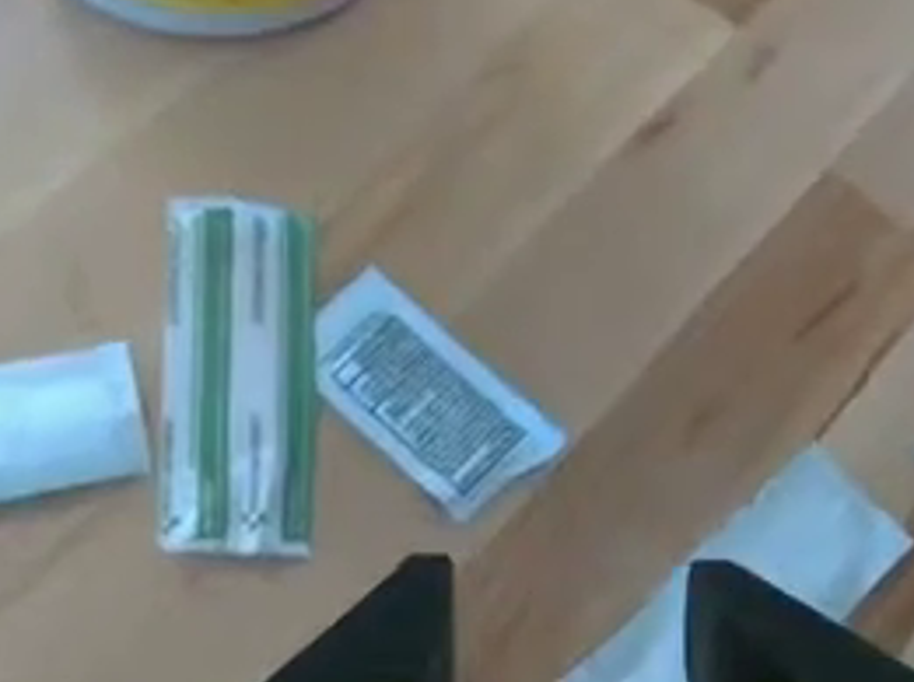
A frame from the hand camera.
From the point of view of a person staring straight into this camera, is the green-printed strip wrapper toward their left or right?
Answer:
Right.
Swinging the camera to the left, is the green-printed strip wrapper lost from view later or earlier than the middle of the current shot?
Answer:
Later.
